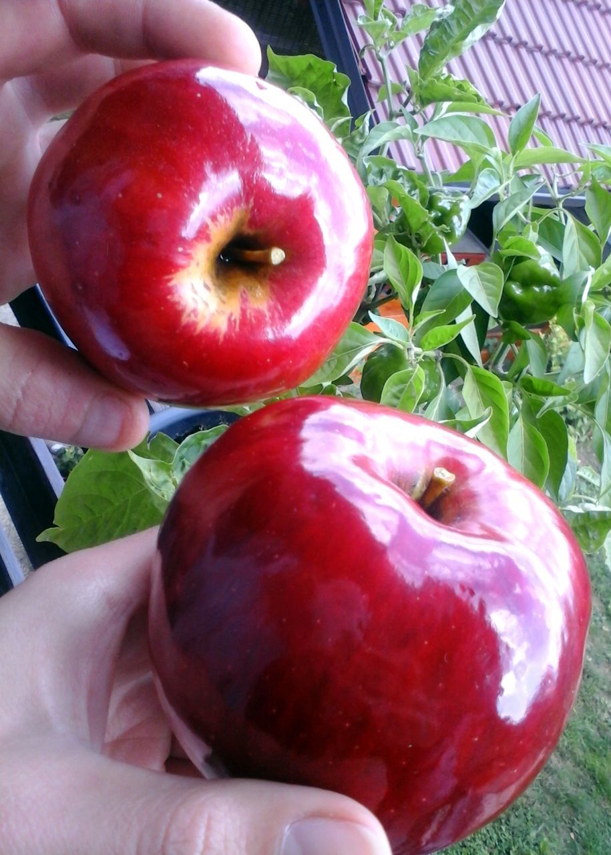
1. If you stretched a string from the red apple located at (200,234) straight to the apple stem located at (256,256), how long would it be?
1.8cm
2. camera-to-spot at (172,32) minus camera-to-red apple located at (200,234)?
5.2cm
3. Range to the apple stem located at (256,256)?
24.3cm
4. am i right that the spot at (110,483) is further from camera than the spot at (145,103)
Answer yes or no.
yes
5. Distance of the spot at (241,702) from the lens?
20.9cm
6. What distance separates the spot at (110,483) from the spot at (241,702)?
12.4cm
